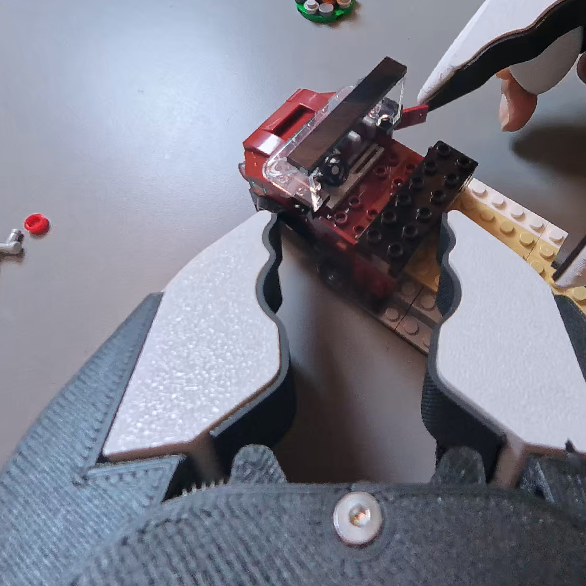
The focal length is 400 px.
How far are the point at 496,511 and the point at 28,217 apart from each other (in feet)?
0.638

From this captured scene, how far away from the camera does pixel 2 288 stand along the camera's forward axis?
0.177m

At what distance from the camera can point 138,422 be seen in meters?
0.073

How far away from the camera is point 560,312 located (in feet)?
0.260

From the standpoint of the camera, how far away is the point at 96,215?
182 mm

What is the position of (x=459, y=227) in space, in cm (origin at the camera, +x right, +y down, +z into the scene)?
(4.8, -1.9, 10.7)

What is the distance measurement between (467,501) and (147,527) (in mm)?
40

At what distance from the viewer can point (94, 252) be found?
0.177 metres

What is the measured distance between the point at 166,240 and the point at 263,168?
0.203 feet

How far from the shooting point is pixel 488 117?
0.170 m

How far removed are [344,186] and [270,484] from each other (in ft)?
0.334

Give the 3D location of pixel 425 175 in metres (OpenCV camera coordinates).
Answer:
(0.045, -0.040, 0.126)

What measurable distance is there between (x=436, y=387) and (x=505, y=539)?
0.084ft

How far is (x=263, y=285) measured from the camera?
98 millimetres

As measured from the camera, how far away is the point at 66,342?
0.547ft

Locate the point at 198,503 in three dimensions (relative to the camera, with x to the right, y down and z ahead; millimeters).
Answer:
(-11, 26, 58)

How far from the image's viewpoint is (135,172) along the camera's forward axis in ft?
0.611
